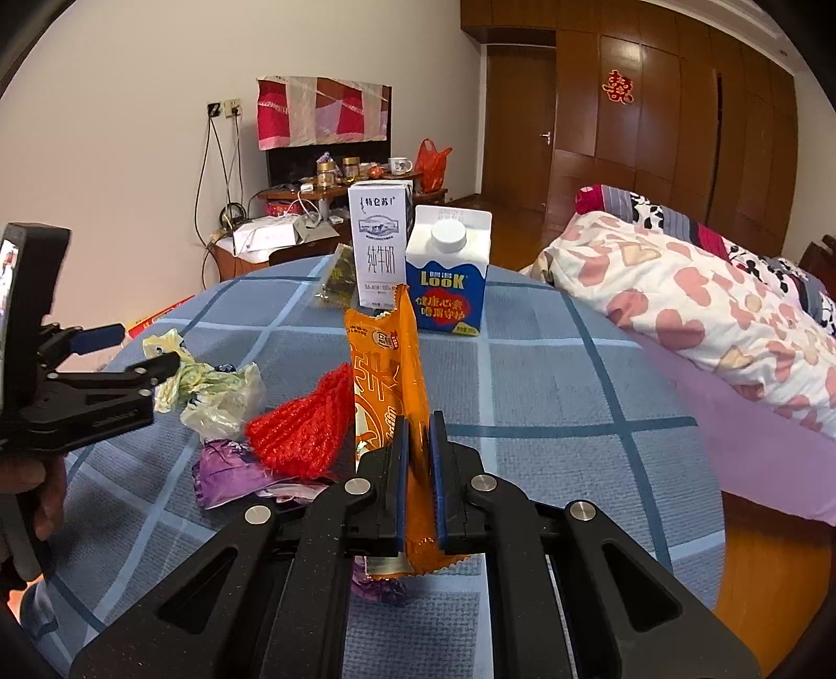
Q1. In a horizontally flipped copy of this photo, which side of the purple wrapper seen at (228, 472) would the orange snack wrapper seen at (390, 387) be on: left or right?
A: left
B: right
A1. A: left

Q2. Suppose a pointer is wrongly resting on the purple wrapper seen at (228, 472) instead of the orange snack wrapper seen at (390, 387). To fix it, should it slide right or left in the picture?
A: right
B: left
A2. A: right

